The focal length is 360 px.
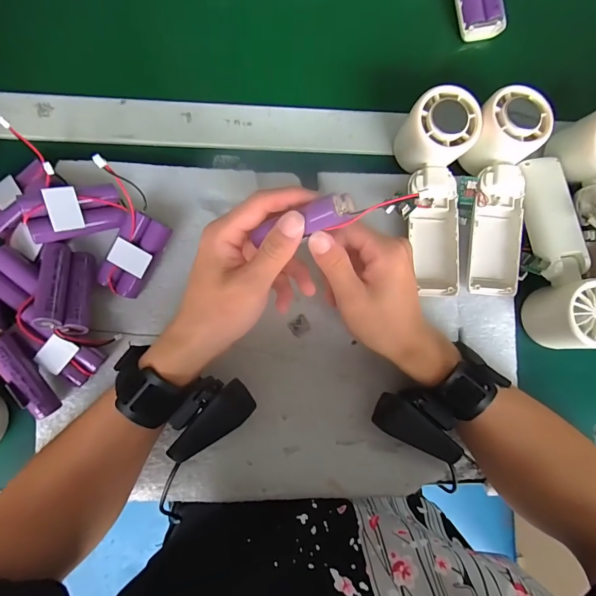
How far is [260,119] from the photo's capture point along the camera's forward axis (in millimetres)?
328

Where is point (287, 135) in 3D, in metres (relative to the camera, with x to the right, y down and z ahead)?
(-0.010, -0.151, 0.330)

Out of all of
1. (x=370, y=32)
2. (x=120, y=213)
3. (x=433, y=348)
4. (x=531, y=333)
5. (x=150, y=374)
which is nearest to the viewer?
(x=150, y=374)

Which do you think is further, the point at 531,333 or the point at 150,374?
the point at 531,333

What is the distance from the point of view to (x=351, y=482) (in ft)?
0.99

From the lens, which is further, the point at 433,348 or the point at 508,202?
the point at 508,202

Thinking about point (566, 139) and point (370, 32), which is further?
point (370, 32)

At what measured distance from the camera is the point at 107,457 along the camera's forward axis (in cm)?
24.3

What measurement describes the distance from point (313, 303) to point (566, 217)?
0.756 feet

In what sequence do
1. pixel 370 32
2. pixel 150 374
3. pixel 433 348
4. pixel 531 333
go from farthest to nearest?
pixel 370 32
pixel 531 333
pixel 433 348
pixel 150 374

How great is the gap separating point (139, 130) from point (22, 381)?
227 mm

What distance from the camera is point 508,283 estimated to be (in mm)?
311

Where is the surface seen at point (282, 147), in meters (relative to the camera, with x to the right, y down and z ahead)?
(-0.014, -0.139, 0.332)

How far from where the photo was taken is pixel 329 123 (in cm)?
33.1

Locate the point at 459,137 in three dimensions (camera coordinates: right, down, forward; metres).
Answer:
(0.130, -0.128, 0.286)

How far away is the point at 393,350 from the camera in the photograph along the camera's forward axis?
0.855 feet

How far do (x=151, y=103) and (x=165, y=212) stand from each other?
4.13 inches

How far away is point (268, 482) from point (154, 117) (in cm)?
33.3

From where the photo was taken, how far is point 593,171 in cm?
30.1

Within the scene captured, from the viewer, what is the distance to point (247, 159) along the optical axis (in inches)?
12.84

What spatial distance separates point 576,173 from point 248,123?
29.5 cm

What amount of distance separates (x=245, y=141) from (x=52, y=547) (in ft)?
1.13

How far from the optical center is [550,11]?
0.52 meters
